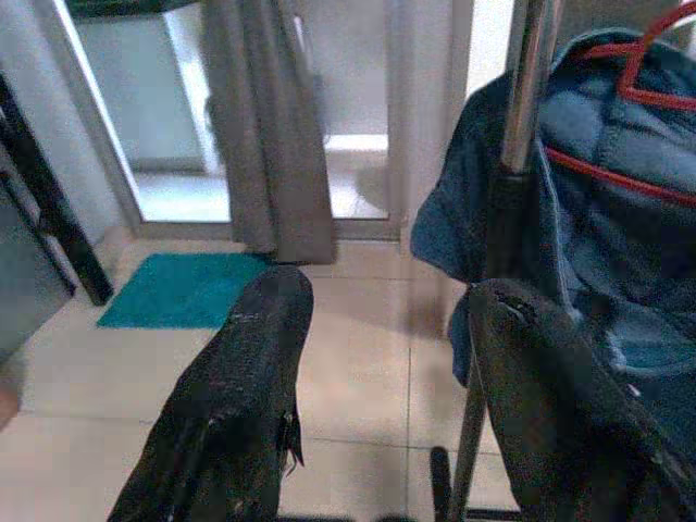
Along the camera's optical axis, how much farther is the spot at pixel x=467, y=384 than the spot at pixel x=667, y=291 in cm? Answer: The spot at pixel x=467, y=384 sits 18 centimetres further back.
Would the spot at pixel x=567, y=151 be more than 60 centimetres from the camera in this shot? Answer: no
Find the distance between the spot at pixel x=17, y=153 and the camera. Answer in cm. Answer: 99 centimetres or so.
